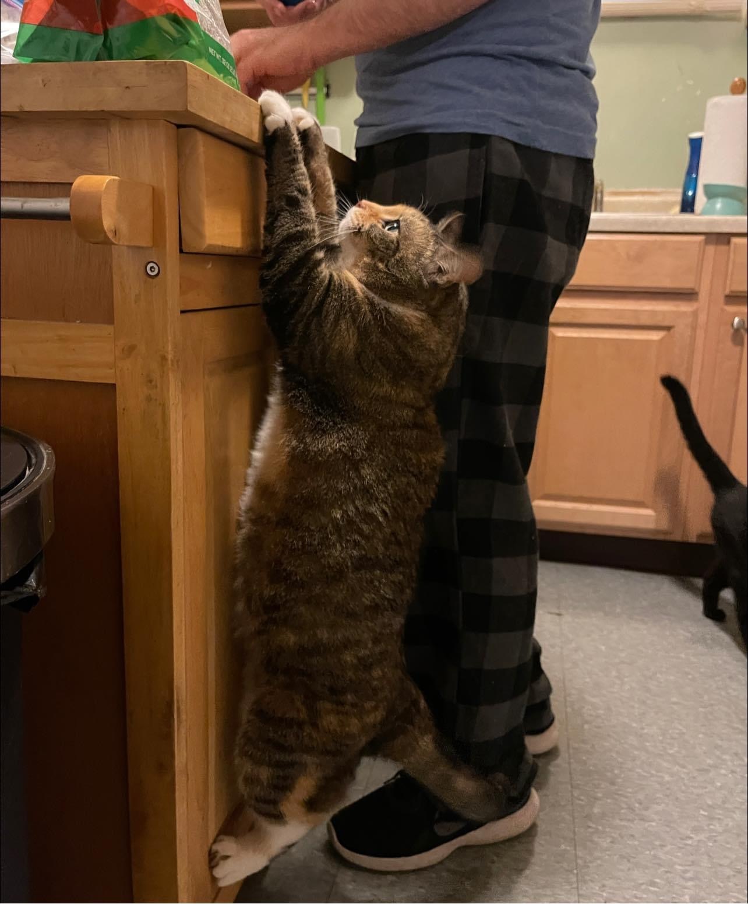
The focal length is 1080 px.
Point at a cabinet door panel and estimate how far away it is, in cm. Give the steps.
Location: (611, 417)
Edges: (599, 531), (624, 301)
Size in pixels = √((624 - 599)² + (531 - 301)²) = 231 px
True size ≈ 50.9 cm
Depth = focal length · true size / size in pixels = 1080 · 50.9 / 231 = 238.0 cm
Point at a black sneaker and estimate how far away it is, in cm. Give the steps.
Location: (417, 827)
Edges: (329, 834), (536, 816)
Size in pixels = √((536 - 329)² + (834 - 816)²) = 208 px
True size ≈ 28.9 cm
Depth = focal length · true size / size in pixels = 1080 · 28.9 / 208 = 150.1 cm
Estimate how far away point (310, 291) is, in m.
1.274
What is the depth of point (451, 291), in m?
1.405
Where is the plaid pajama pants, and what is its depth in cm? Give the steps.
Location: (489, 432)
Edges: (480, 767), (493, 139)
Size in pixels = √((493 - 480)² + (767 - 139)²) = 628 px
True size ≈ 82.6 cm
Depth = focal length · true size / size in pixels = 1080 · 82.6 / 628 = 142.1 cm
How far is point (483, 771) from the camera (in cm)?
144.9
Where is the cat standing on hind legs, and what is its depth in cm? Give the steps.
Location: (341, 499)
Edges: (319, 130), (324, 819)
Size in pixels = √((324 - 319)² + (819 - 130)²) = 689 px
True size ≈ 83.9 cm
Depth = focal length · true size / size in pixels = 1080 · 83.9 / 689 = 131.5 cm
